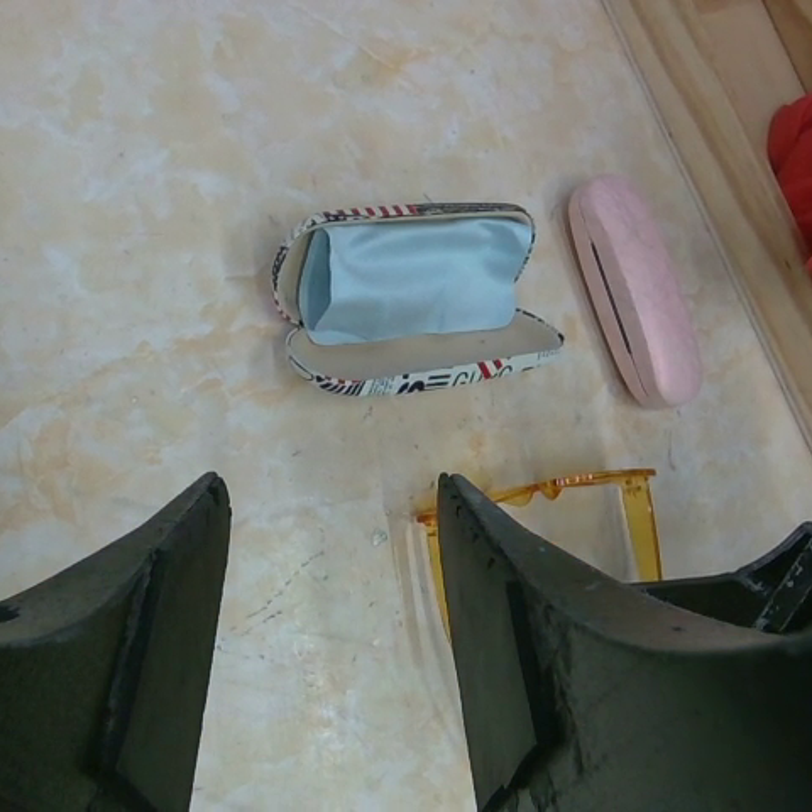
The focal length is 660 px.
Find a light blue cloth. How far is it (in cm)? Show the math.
Pixel: (379, 279)
Endpoints: (413, 224), (418, 334)
Span in the image = sqrt((418 - 413)^2 + (334 - 224)^2) = 110 px
True span: about 6.1 cm
Depth = focal length * true span / span in the image = 660 * 6.1 / 110 = 36.6 cm
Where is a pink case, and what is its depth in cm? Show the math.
Pixel: (623, 257)
Endpoints: (596, 180), (673, 404)
Span in the image = sqrt((673 - 596)^2 + (404 - 180)^2) = 237 px
True span: about 15.2 cm
Depth = focal length * true span / span in the image = 660 * 15.2 / 237 = 42.3 cm
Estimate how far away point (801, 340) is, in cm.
49.1
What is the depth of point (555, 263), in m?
0.438
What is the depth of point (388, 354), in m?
0.350
